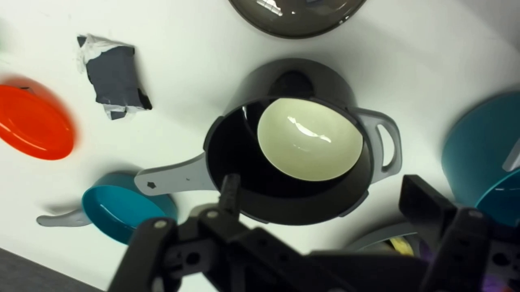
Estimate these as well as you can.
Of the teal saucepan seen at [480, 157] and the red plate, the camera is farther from the red plate.
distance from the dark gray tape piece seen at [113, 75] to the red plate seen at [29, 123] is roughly 13.8 cm
